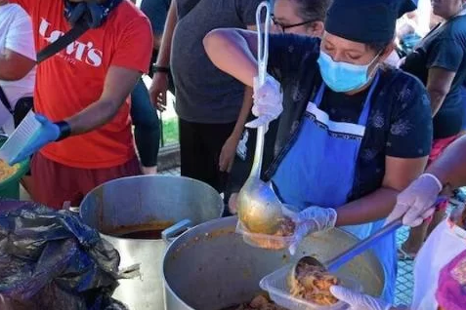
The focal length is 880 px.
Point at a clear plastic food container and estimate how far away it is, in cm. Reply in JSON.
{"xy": [303, 305], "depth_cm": 183.2}
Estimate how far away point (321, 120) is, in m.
2.29
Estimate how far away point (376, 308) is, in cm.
178.3
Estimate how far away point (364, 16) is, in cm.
214.3
